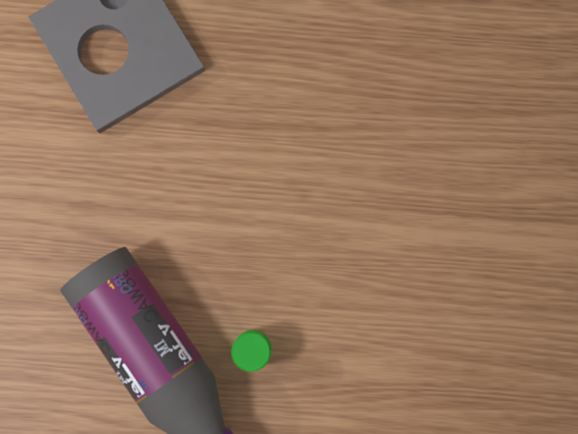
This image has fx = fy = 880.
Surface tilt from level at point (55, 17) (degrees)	0
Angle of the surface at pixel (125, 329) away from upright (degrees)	89
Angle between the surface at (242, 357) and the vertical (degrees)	90
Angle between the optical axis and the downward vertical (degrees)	5
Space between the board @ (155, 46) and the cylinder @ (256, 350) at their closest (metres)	0.174
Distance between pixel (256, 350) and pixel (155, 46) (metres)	0.225
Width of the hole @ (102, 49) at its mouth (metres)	0.036
